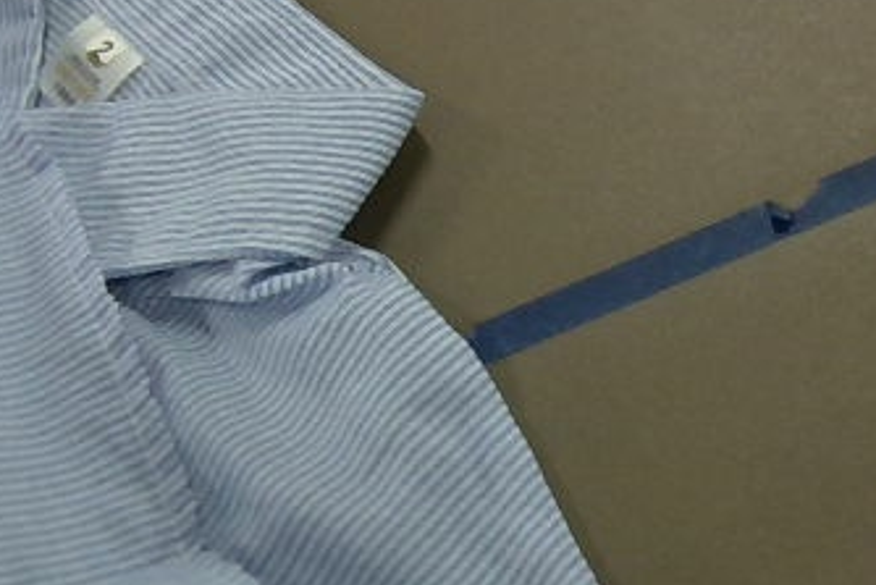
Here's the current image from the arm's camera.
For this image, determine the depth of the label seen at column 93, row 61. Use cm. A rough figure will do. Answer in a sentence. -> The label seen at column 93, row 61 sits 31 cm from the camera.
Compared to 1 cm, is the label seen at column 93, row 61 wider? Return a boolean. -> true
